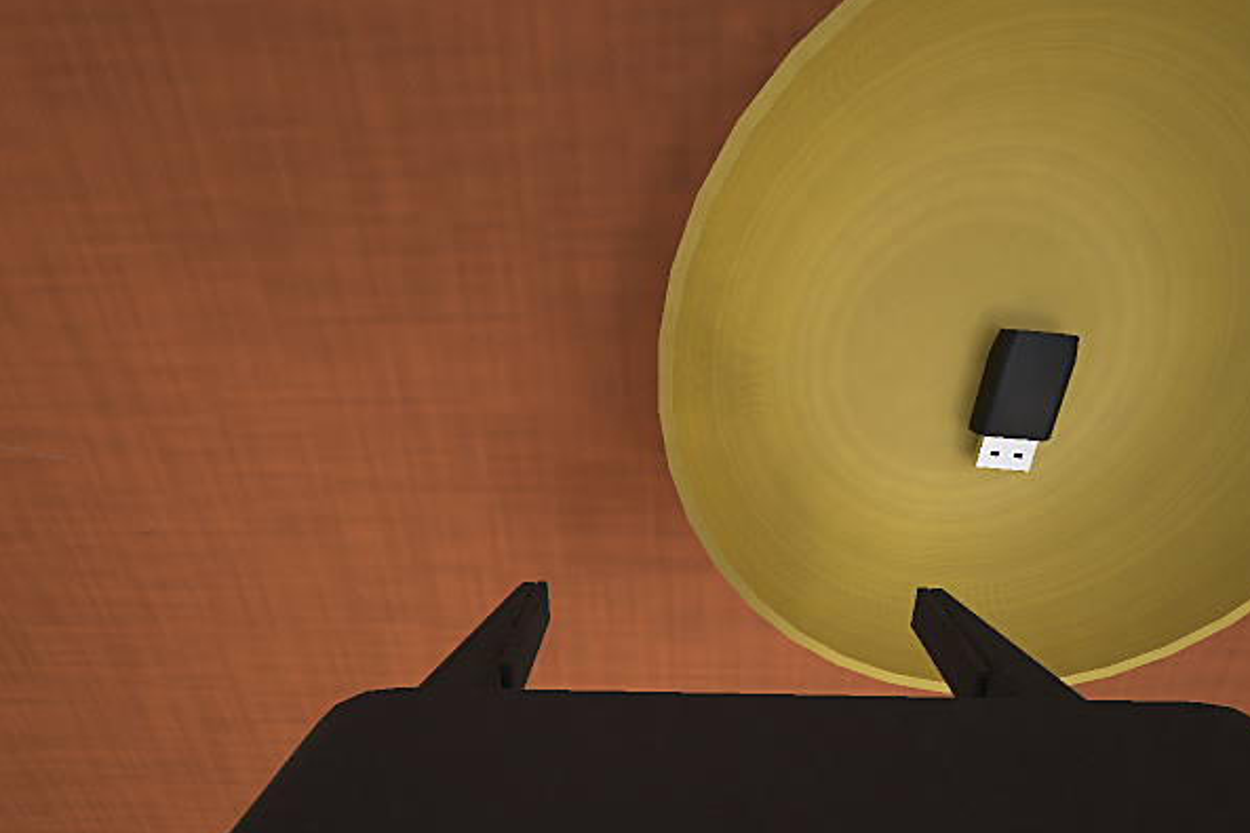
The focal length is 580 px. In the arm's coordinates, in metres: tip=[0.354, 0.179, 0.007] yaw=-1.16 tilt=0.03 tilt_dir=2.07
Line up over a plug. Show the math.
Plug: pixel (1021, 395)
Going straight down, the gripper lands at: (725, 544)
Offset right in the picture ~ 0.074 m
Offset up in the picture ~ 0.032 m
Picture right, in the arm's axes = (cos(yaw), sin(yaw)) = (cos(-1.16), sin(-1.16)) = (0.399, -0.917)
Picture up, in the arm's axes = (-sin(yaw), cos(yaw)) = (0.917, 0.399)
Move = offset right * picture right + offset up * picture up = 0.074 * (0.399, -0.917) + 0.032 * (0.917, 0.399) = (0.059, -0.055) m
Goal = tip + move = (0.354, 0.179) + (0.059, -0.055) = (0.413, 0.124) m
Distance to move = sqrt(0.059**2 + (-0.055)**2) = 0.081 m
Lined up before the move (within 0.02 m)? 0.081 >= 0.02, so no
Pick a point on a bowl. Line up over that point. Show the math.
Bowl: pixel (1033, 218)
Going straight down, the gripper lands at: (725, 544)
Offset right in the picture ~ 0.072 m
Offset up in the picture ~ 0.072 m
Picture right, in the arm's axes = (cos(yaw), sin(yaw)) = (cos(-1.16), sin(-1.16)) = (0.399, -0.917)
Picture up, in the arm's axes = (-sin(yaw), cos(yaw)) = (0.917, 0.399)
Move = offset right * picture right + offset up * picture up = 0.072 * (0.399, -0.917) + 0.072 * (0.917, 0.399) = (0.095, -0.037) m
Goal = tip + move = (0.354, 0.179) + (0.095, -0.037) = (0.449, 0.142) m
Distance to move = sqrt(0.095**2 + (-0.037)**2) = 0.102 m
Lined up before the move (within 0.02 m)? 0.102 >= 0.02, so no
